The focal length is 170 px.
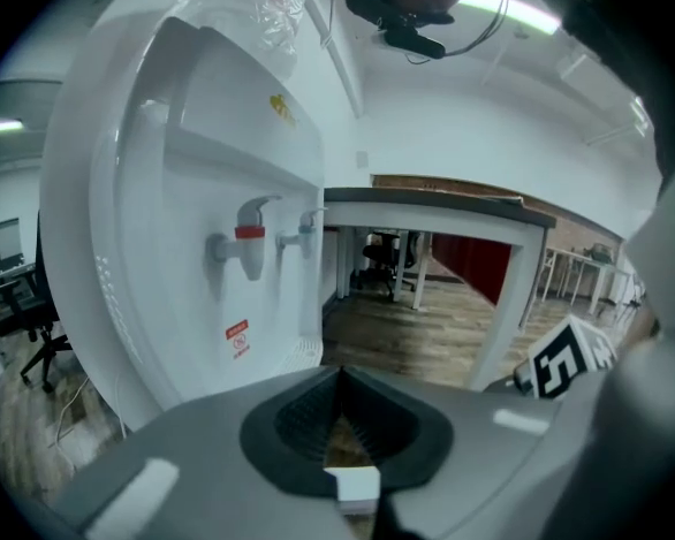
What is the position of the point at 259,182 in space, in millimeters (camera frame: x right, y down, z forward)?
(-95, -110, 193)

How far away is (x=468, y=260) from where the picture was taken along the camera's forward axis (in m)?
0.67

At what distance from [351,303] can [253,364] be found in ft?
4.25

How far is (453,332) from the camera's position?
3.451 ft

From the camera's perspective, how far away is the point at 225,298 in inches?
6.37

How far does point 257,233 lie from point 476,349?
4.211 ft

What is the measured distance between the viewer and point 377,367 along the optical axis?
77.1cm

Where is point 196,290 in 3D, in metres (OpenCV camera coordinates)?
(-0.126, 0.017, 0.129)

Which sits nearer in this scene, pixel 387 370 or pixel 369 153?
pixel 387 370

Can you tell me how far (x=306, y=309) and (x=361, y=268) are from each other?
6.145ft

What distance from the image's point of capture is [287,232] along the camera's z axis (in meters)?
0.27

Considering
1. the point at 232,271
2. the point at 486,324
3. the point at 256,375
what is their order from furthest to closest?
the point at 486,324 → the point at 256,375 → the point at 232,271

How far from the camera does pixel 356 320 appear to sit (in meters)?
1.21

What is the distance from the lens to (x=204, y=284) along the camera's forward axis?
0.450ft

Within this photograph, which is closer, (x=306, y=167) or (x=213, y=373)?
(x=213, y=373)

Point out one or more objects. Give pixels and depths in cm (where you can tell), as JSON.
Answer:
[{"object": "white-legged table", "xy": [448, 204], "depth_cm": 28.7}, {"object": "office chair", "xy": [25, 320]}]

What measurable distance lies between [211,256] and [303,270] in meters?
0.18

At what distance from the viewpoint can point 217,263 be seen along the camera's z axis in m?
0.15
